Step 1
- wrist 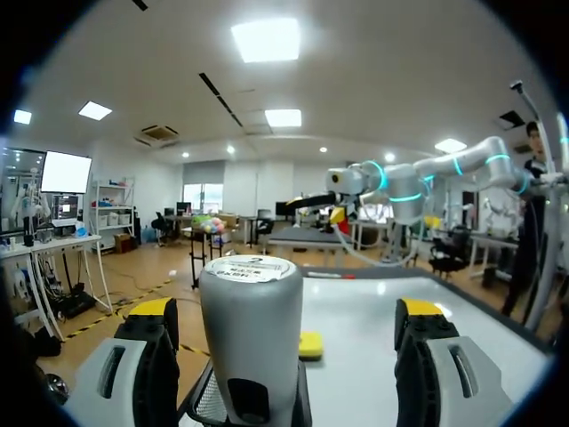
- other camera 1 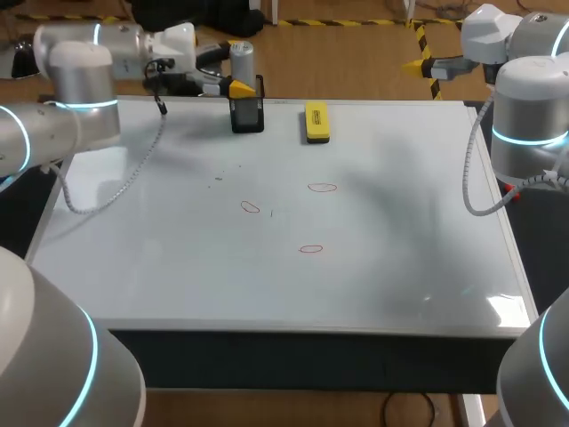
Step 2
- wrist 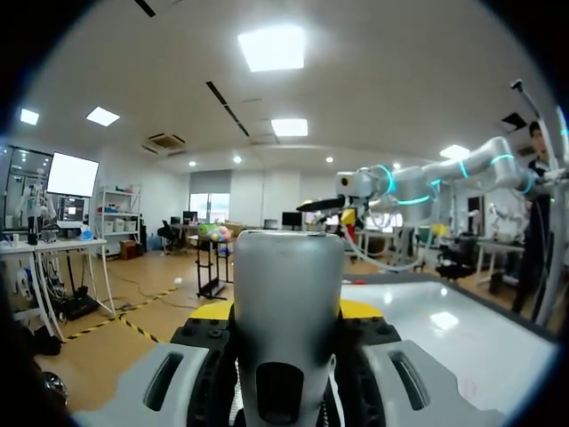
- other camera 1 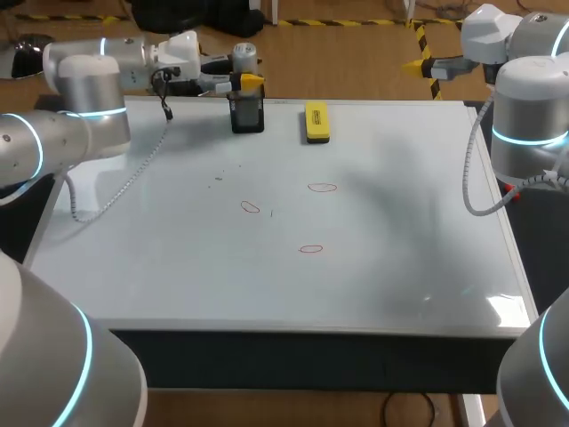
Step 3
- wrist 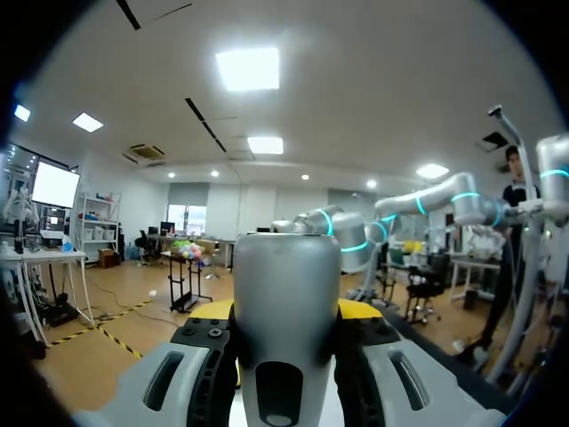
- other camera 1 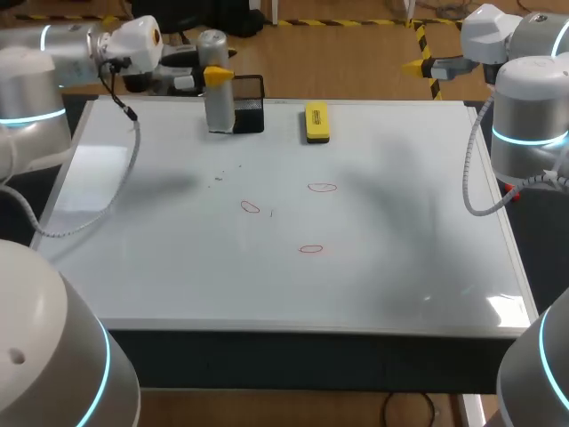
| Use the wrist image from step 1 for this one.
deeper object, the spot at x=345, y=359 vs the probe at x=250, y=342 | the spot at x=345, y=359 |
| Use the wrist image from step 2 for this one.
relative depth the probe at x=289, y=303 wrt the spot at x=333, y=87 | -1.82m |
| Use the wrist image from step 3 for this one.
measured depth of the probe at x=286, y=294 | 0.07m |
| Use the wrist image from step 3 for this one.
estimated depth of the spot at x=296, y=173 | 4.41m |
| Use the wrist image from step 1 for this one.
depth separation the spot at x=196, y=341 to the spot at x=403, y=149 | 2.65m |
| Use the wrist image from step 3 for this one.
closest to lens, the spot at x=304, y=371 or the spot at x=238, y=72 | the spot at x=304, y=371 |
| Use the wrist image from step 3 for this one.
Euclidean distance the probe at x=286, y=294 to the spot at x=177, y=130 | 3.40m |
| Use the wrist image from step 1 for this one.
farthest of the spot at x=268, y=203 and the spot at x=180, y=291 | the spot at x=268, y=203 |
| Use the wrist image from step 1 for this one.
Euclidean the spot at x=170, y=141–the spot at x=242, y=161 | 2.05m |
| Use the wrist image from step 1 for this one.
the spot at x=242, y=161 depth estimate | 4.80m |
